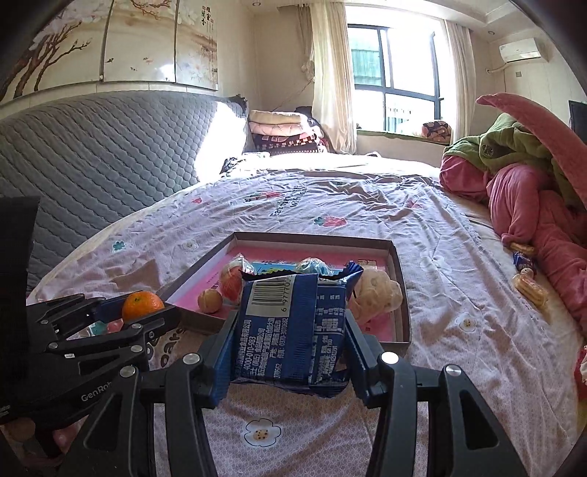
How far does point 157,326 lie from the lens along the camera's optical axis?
129 millimetres

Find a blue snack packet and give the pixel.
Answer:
(290, 327)

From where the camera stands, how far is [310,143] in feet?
5.85

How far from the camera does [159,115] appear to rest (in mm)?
782

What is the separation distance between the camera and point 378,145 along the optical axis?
2.40 m

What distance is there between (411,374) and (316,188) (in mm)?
727

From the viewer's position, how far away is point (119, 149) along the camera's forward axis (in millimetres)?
609

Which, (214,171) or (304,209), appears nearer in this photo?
(304,209)

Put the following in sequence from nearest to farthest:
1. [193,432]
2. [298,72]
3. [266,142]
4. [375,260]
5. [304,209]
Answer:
[193,432]
[375,260]
[304,209]
[266,142]
[298,72]

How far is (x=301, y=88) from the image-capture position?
85.59 inches

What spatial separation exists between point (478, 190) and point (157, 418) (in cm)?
104.4

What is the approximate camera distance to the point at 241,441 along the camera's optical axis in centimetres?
14.1

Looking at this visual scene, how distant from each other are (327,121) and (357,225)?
2.30m

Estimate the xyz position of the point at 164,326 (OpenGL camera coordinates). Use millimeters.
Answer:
(-91, -49, -138)

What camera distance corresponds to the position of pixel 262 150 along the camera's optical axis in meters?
1.85

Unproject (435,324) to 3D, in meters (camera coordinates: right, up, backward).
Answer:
(0.174, -0.082, -0.224)

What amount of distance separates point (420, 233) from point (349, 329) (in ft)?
1.45

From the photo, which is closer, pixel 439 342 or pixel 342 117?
pixel 439 342
